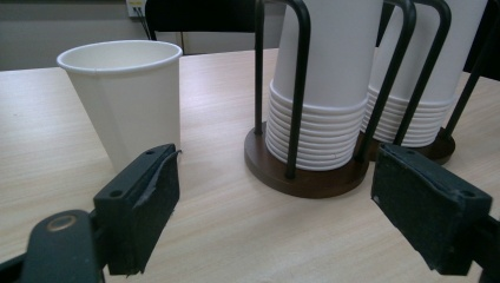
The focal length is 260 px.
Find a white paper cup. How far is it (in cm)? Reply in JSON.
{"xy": [122, 72], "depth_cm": 14.3}
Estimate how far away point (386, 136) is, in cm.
22.9
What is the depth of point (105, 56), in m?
0.191
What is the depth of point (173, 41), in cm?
145.5
